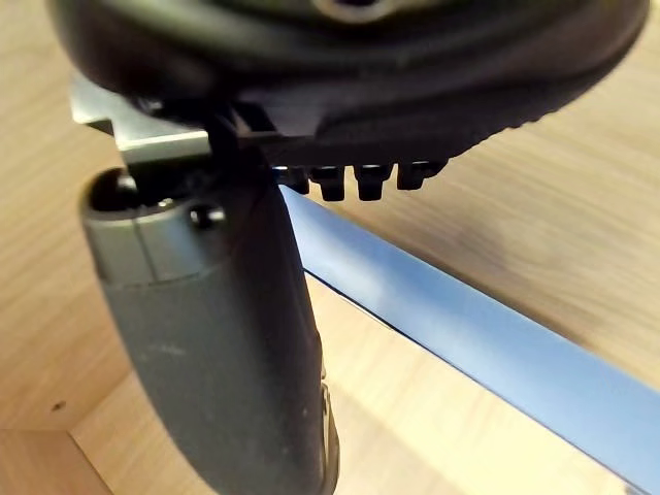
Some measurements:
[request] how far point column 18, row 286 from point column 373, row 57
Give it in cm.
[reply] approx. 29.3 centimetres
[request] how far point column 319, row 24 from the blue folder at column 486, row 345
Give it in cm.
[reply] approx. 12.2 centimetres
[request] how far point column 432, row 167 from point column 575, row 325
Give it in cm.
[reply] approx. 19.9 centimetres
